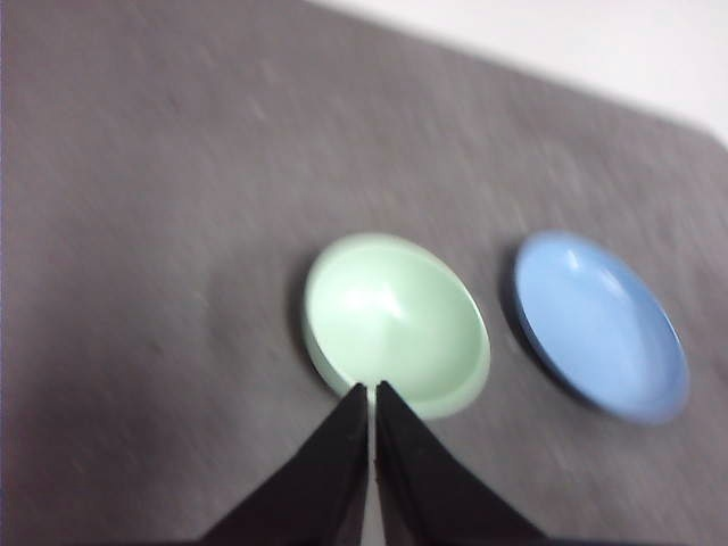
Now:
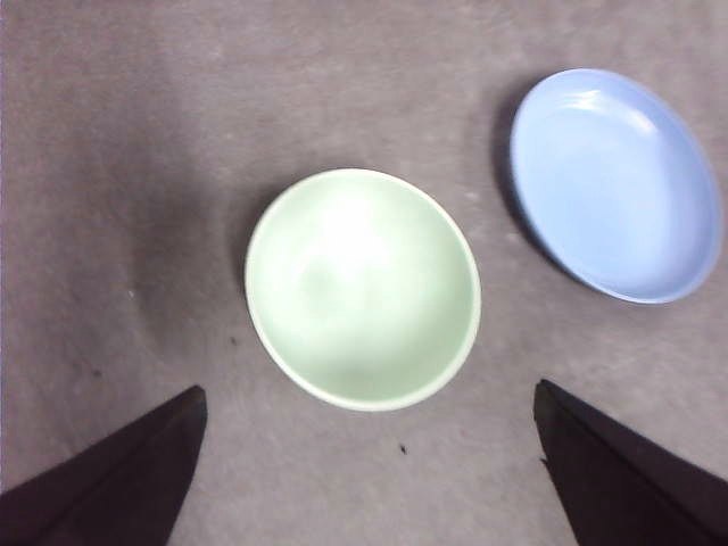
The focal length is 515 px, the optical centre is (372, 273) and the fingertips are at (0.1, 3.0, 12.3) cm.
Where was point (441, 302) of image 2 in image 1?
[454, 357]
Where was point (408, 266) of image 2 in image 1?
[429, 330]
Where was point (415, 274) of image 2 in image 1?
[434, 337]
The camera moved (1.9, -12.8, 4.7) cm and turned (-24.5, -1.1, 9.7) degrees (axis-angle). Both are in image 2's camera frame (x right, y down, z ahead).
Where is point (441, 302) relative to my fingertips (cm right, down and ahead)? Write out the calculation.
Match in image 1: (454, 357)
Lens distortion: small
With the camera's turn undone = (454, 357) rotated by (24.5, 1.1, -9.7) degrees = (461, 117)
Parallax in y = 117 − 302 = -185 px
Pixels from centre = 117 − 273 = -156 px
Depth = (focal length × move down − pixels from centre × move ahead) / parallax = (515 × (-12.8) − (-156) × 4.7) / (-185) = (-6592 − (-733.2)) / (-185) = -5858.8 / (-185) = 31.7 cm
Right of the camera = (x − centre x) × depth / focal length = (441 − 372) × 31.7 / 515 = 4.2 cm
Down from the camera = (y − centre y) × depth / focal length = (302 − 273) × 31.7 / 515 = 1.8 cm
From the fingertips = (right, down, depth) − fingertips = (4.2, 1.8, 31.7) − (0.1, 3.0, 12.3) = (4.1, -1.2, 19.4) cm
Between the fingers? no
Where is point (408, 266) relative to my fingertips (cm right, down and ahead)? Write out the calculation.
Match in image 1: (429, 330)
Lens distortion: small
With the camera's turn undone = (429, 330) rotated by (24.5, 1.1, -9.7) degrees = (432, 93)
Parallax in y = 93 − 266 = -173 px
Pixels from centre = 93 − 273 = -180 px
Depth = (focal length × move down − pixels from centre × move ahead) / parallax = (515 × (-12.8) − (-180) × 4.7) / (-173) = (-6592 − (-846)) / (-173) = -5746 / (-173) = 33.2 cm
Right of the camera = (x − centre x) × depth / focal length = (408 − 372) × 33.2 / 515 = 2.3 cm
Down from the camera = (y − centre y) × depth / focal length = (266 − 273) × 33.2 / 515 = -0.5 cm
From the fingertips = (right, down, depth) − fingertips = (2.3, -0.5, 33.2) − (0.1, 3.0, 12.3) = (2.2, -3.5, 20.9) cm
Between the fingers? no
